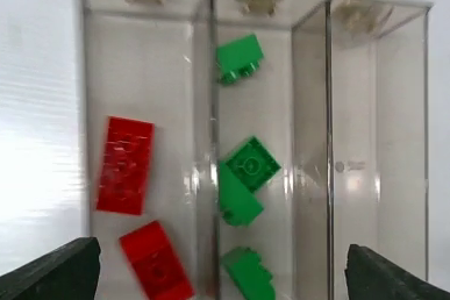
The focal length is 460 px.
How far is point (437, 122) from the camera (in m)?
0.402
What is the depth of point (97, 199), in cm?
29.8
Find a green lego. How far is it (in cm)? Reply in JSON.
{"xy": [240, 57], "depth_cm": 31.5}
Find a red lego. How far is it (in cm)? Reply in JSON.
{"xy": [147, 247], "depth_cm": 31.0}
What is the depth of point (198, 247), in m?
0.343
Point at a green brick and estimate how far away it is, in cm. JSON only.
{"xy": [250, 162], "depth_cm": 33.3}
